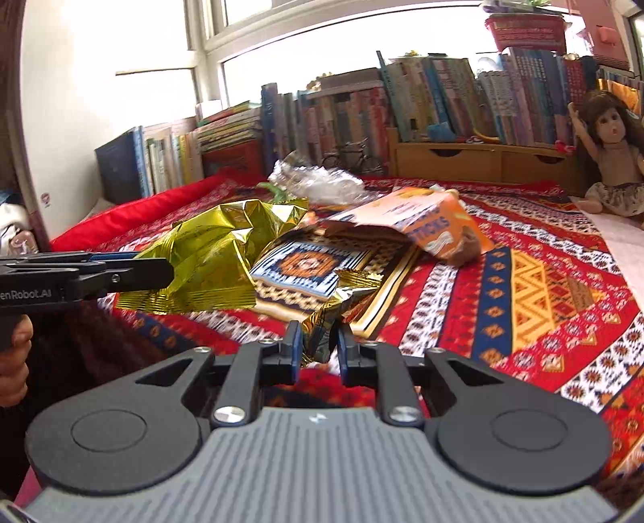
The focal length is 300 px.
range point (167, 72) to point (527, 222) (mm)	1203
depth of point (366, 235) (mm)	374
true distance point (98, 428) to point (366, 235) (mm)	354
